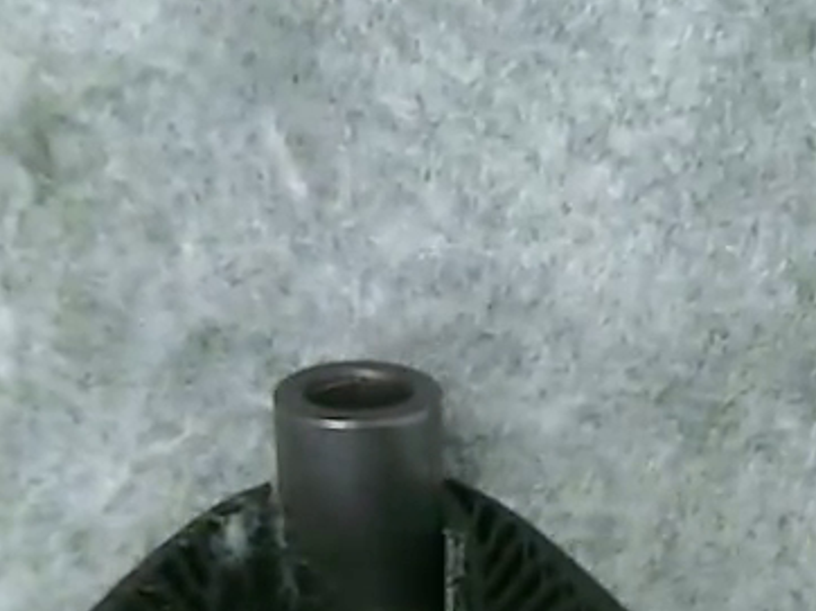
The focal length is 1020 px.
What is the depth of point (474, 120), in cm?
12.5
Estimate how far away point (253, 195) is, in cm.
12.1
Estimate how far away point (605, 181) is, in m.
0.129
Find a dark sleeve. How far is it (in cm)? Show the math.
Pixel: (359, 503)
Edge pixels: (284, 536), (444, 531)
Apparent size = √((444 − 284)² + (536 − 531)²) = 160 px
Real size ≈ 1.8 cm
Distance from the camera = focal length × real size ÷ apparent size = 1020 × 1.8 ÷ 160 = 11.5 cm
